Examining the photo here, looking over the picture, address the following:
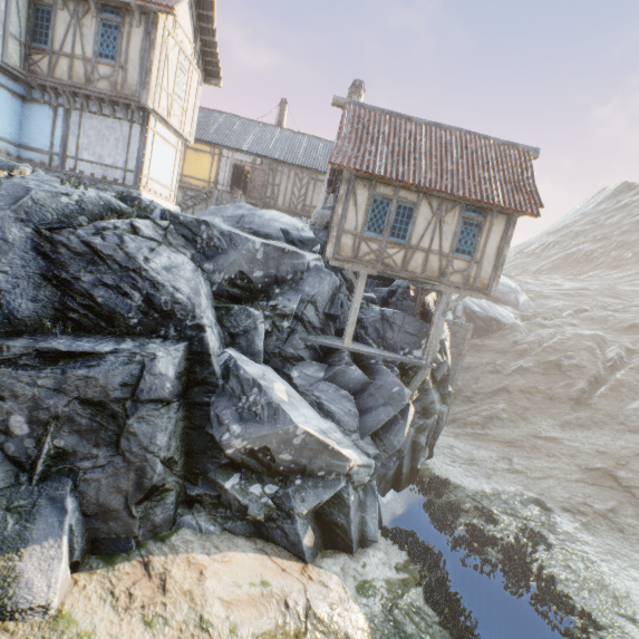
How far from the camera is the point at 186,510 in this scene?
30.6 feet

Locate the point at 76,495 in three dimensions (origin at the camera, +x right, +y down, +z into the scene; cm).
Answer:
(-517, 376, 758)

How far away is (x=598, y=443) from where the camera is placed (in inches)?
853

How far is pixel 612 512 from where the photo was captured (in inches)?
635

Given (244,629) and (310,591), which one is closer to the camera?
(244,629)

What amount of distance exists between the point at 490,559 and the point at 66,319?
52.6ft

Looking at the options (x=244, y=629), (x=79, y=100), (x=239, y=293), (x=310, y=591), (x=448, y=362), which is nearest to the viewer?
(x=244, y=629)

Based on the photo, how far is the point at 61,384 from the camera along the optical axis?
7486 mm

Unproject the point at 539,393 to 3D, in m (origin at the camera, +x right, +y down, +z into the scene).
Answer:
(17.45, 5.87, 27.79)

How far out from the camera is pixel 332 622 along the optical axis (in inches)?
327

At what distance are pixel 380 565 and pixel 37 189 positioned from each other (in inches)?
552

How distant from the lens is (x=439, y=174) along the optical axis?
12712mm

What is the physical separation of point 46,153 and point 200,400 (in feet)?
41.0

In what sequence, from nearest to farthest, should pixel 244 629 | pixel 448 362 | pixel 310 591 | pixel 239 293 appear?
1. pixel 244 629
2. pixel 310 591
3. pixel 239 293
4. pixel 448 362

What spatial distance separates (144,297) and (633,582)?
64.0ft

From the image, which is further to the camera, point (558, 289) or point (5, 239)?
point (558, 289)

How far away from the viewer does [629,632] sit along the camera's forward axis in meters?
10.8

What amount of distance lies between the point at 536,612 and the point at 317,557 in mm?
7543

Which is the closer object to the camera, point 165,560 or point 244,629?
point 244,629

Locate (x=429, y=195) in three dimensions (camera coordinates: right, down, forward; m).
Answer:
(3.88, -4.33, 12.60)

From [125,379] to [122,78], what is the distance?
38.5ft

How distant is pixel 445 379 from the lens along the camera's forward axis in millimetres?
18148

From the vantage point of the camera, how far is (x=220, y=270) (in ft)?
36.0
